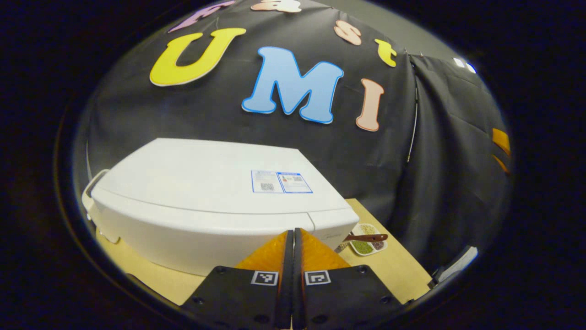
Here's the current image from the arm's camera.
In this image, the depth of the spot at <384, 86> is roughly 551 millimeters.
The estimated distance from the white microwave oven located at <206, 197> to the spot at <398, 179> is 933 millimeters.
The range from the camera to the white microwave oven located at <206, 197> is 151 millimeters.
The vector from the spot at <223, 133> to the spot at <382, 252> has a length of 758 millimeters.
The distance between the lens and the spot at <223, 133> is 450 millimeters.
The distance from the camera to the spot at <382, 252> comes out to 380 millimeters.
The z-distance from the camera to the spot at <392, 170> is 701 millimeters.
